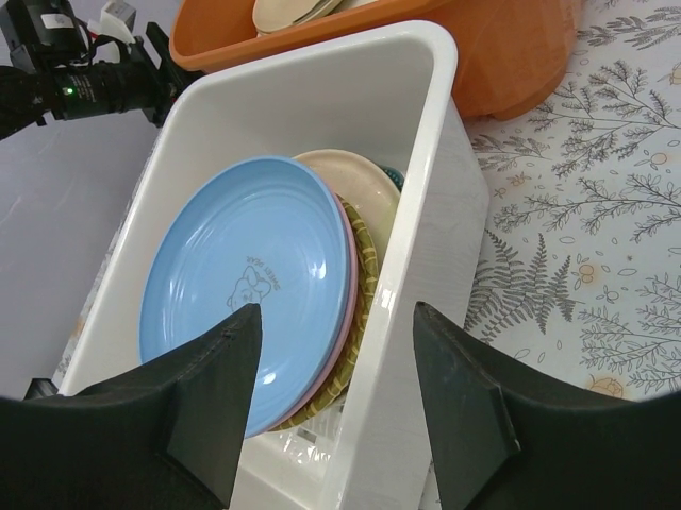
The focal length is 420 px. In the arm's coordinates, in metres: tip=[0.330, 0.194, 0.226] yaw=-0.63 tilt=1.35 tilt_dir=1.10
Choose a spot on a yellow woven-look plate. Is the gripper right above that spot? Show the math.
Yellow woven-look plate: at (336, 381)
Going straight down, the gripper lands at: (394, 337)
Error right in the image ≈ -0.064 m
Error up in the image ≈ -0.007 m
Image right, in the arm's axes = (cos(yaw), sin(yaw)) = (cos(-0.63), sin(-0.63)) = (0.808, -0.589)
Image up, in the arm's axes = (-sin(yaw), cos(yaw)) = (0.589, 0.808)
Move = error right × image right + error up × image up = -0.064 × (0.808, -0.589) + (-0.007) × (0.589, 0.808) = (-0.056, 0.032) m
Target = tip + move = (0.330, 0.194) + (-0.056, 0.032) = (0.274, 0.226) m
Length of the move = √((-0.056)² + 0.032²) = 0.064 m
Lined up (within 0.02 m)? 0.064 ≥ 0.02, so no
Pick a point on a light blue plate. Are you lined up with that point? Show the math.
Light blue plate: at (259, 238)
Going straight down, the gripper lands at: (394, 337)
Error right in the image ≈ -0.127 m
Error up in the image ≈ 0.101 m
Image right, in the arm's axes = (cos(yaw), sin(yaw)) = (cos(-0.63), sin(-0.63)) = (0.808, -0.589)
Image up, in the arm's axes = (-sin(yaw), cos(yaw)) = (0.589, 0.808)
Move = error right × image right + error up × image up = -0.127 × (0.808, -0.589) + 0.101 × (0.589, 0.808) = (-0.043, 0.156) m
Target = tip + move = (0.330, 0.194) + (-0.043, 0.156) = (0.287, 0.350) m
Length of the move = √((-0.043)² + 0.156²) = 0.162 m
Lined up (within 0.02 m)? 0.162 ≥ 0.02, so no
